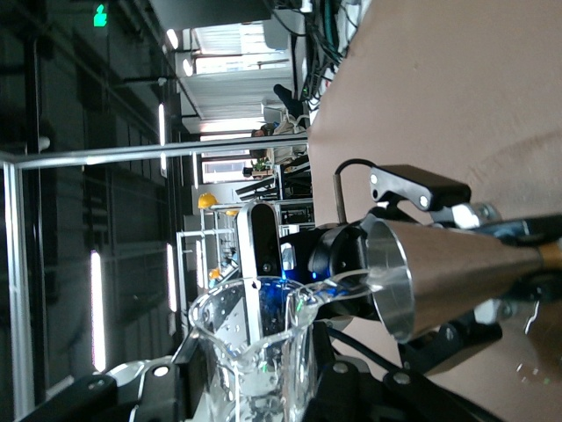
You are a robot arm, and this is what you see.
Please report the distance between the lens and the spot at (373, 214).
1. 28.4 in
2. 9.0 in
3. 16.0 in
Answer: 2
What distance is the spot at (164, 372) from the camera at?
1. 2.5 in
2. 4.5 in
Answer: 2
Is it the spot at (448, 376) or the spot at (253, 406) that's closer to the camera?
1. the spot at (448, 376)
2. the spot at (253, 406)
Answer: 2
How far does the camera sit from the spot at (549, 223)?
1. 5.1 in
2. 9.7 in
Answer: 1
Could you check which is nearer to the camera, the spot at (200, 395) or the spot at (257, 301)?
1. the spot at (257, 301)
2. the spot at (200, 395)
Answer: 2
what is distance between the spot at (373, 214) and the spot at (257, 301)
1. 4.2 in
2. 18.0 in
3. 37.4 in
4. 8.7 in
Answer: 1
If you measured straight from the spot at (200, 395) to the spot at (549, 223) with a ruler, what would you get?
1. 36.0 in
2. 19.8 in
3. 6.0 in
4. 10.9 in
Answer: 3
